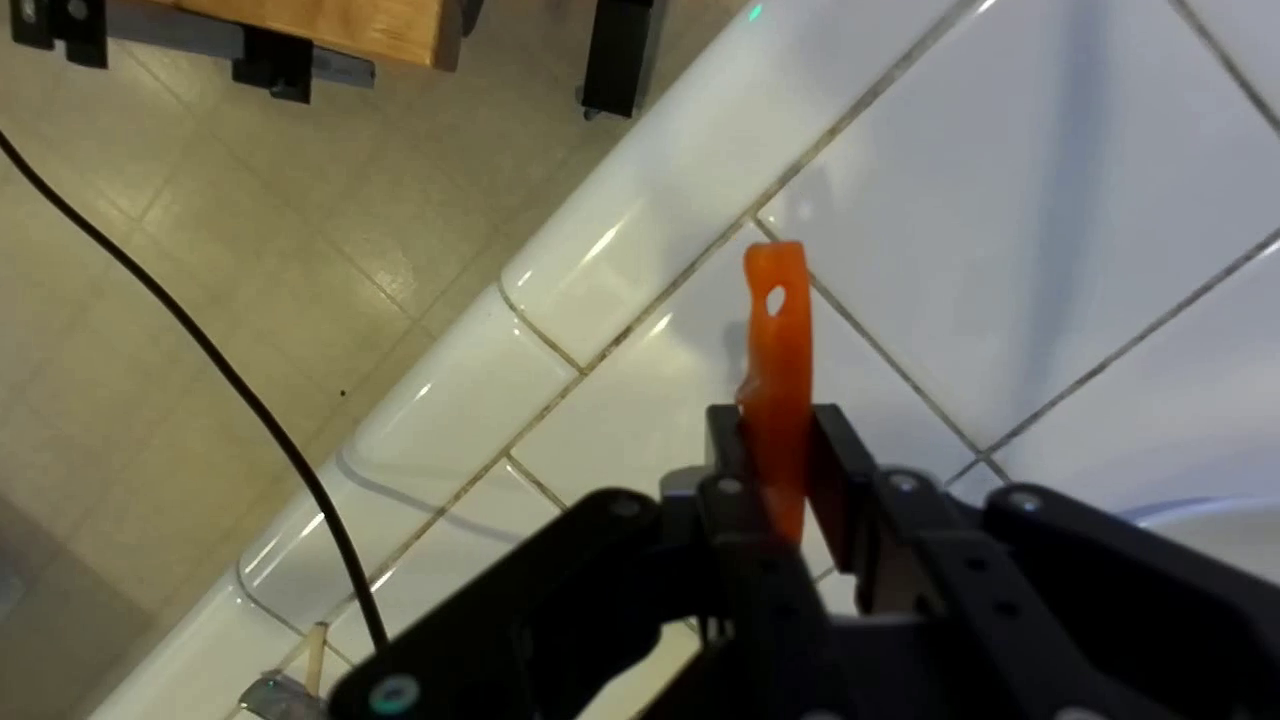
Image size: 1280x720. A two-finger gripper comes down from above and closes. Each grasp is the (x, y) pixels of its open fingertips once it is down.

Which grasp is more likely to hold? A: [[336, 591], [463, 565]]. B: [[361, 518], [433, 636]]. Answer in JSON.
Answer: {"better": "A", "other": "slips"}

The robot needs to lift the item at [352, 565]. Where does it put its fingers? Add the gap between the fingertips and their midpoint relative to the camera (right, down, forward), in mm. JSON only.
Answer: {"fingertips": [[340, 571], [448, 526]], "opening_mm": 45, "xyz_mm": [-84, 62, 246]}

